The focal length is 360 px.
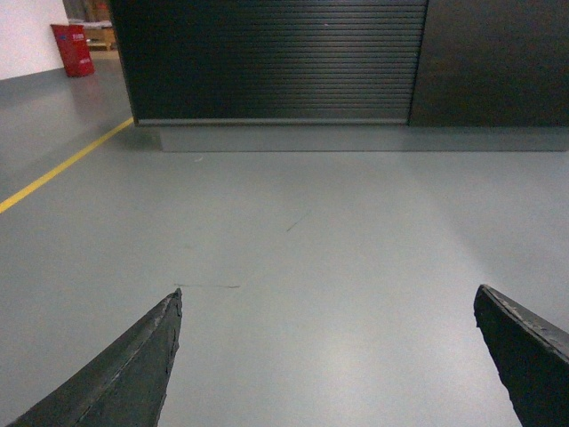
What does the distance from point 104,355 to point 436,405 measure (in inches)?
30.48

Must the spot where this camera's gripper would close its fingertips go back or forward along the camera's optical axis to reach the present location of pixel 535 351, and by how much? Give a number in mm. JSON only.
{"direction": "back", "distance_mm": 25}

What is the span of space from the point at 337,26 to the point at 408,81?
394 millimetres

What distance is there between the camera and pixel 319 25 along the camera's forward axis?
149.2 centimetres

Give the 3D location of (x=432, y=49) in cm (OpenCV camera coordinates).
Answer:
(59.3, -72.3, 151.2)

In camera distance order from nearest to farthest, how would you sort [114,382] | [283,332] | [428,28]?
[114,382] < [283,332] < [428,28]

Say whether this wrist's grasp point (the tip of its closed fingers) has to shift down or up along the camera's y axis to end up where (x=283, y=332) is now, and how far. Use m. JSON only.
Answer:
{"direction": "down", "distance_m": 0.248}

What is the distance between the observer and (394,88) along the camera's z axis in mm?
1608

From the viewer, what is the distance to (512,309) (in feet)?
0.276

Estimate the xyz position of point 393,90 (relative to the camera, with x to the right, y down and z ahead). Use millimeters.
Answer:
(455, -585, 1613)

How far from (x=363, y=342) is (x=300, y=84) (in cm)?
119.9

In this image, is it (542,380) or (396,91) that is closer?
(542,380)

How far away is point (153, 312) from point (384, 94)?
1.705 metres

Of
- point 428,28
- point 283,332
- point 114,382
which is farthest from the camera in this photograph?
point 428,28

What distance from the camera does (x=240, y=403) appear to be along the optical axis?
70.2 cm

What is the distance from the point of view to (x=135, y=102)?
1668 millimetres

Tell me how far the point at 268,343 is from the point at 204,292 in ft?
0.838

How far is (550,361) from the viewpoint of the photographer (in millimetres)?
73

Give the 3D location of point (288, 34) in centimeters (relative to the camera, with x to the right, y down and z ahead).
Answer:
(-1.7, -78.8, 151.3)

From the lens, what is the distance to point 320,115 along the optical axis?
5.506 feet

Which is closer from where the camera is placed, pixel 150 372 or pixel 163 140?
pixel 150 372

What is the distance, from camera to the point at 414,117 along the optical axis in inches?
65.33

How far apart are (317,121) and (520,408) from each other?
1.695 meters

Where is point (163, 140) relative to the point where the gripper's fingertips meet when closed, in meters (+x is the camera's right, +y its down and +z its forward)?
(-0.673, -0.432, 1.730)

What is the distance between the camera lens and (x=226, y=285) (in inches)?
39.59

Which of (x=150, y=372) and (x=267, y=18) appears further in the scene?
(x=267, y=18)

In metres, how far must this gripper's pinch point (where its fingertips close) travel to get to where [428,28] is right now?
1.690
